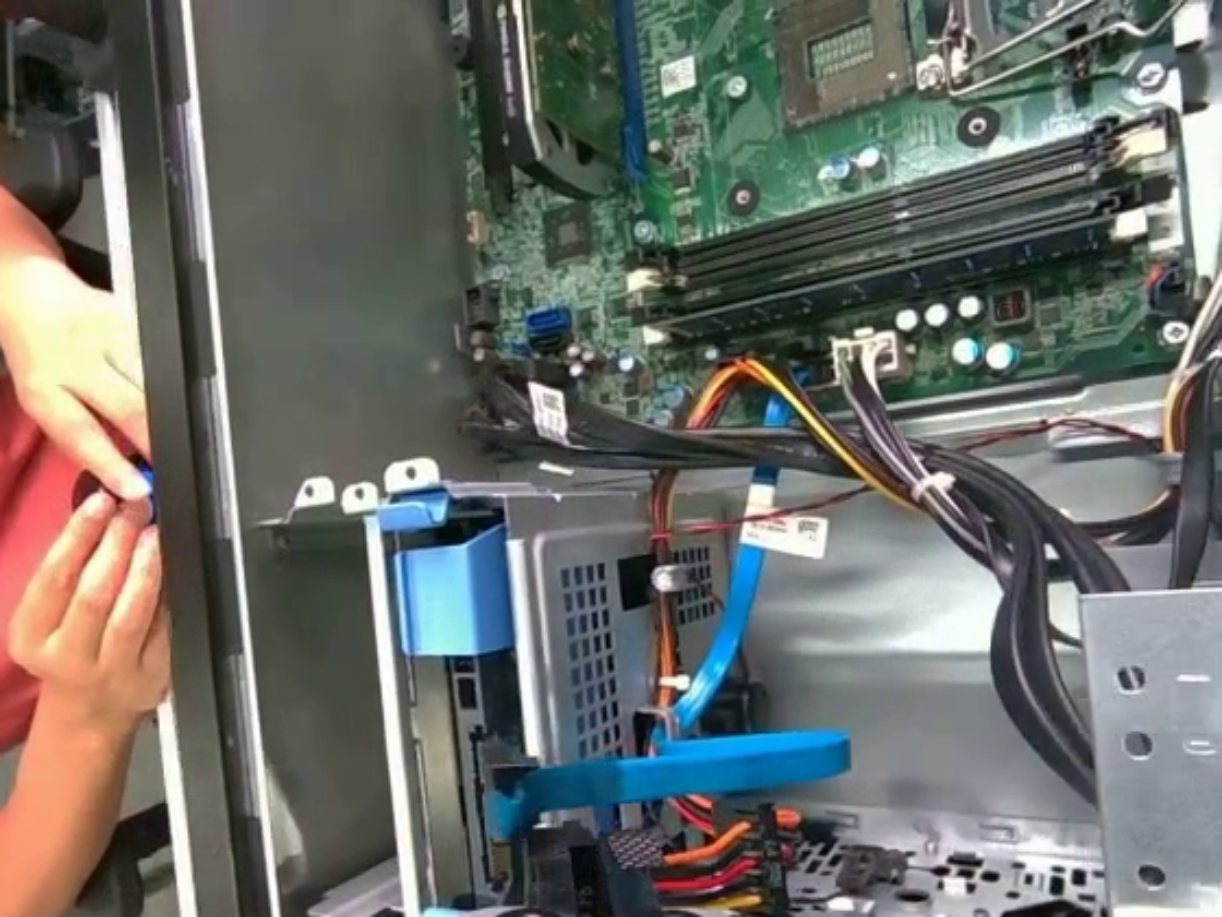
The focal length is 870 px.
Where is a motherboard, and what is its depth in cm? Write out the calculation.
Position in the image: (795, 184)
Edge pixels: (470, 211), (1183, 211)
Size in the image = 1183 - 470 = 713 px
Real size ≈ 25.0 cm
Depth = focal length × real size / size in the image = 870 × 25.0 / 713 = 30.5 cm
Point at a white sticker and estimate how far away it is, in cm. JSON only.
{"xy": [679, 75], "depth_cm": 31.8}
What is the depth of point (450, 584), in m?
0.21
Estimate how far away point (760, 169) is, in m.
0.30
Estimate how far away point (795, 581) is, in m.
0.32
